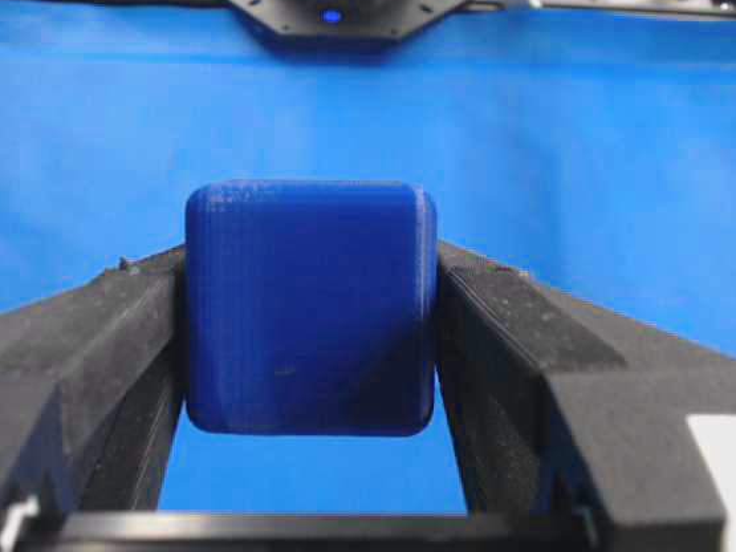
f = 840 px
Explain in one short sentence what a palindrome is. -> A palindrome is a word or phrase that reads the same forwards and backwards.
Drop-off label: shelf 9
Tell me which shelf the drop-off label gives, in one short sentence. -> The drop-off label gives shelf 9.
Find the distance between the blue block seen at column 310, row 307 and the camera. -> 140 millimeters.
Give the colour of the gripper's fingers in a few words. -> Dark grey or black
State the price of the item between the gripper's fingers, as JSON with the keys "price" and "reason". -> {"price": null, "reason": "can't tell the price from a photo"}
How wide do my fingers need to spread to hold the blue block seen at column 310, row 307? -> 42 millimeters.
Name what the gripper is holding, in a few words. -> A blue block
